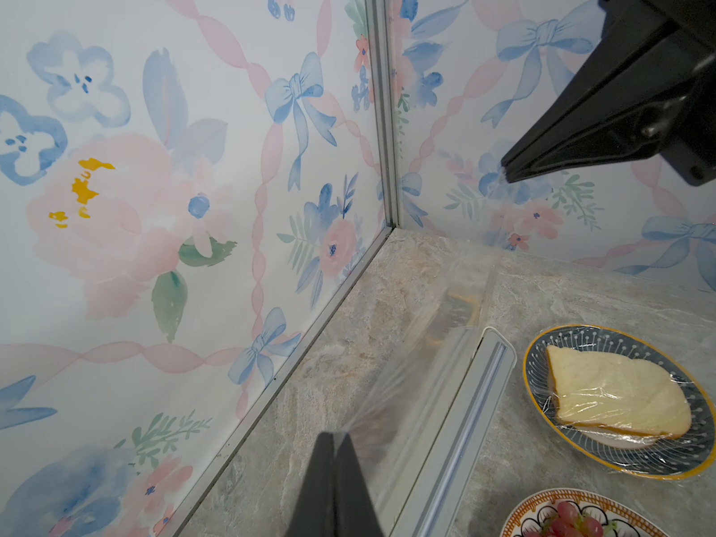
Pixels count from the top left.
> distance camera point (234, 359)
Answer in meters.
Point (234, 359) sits about 0.489 meters away.
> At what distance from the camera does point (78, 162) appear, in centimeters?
About 26.8 centimeters.
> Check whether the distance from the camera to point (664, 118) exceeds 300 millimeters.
no
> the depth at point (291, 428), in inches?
Estimated at 19.3 inches.
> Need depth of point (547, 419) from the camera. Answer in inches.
The camera is 16.7 inches from point (547, 419).
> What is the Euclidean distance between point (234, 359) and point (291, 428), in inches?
5.7 inches or so.
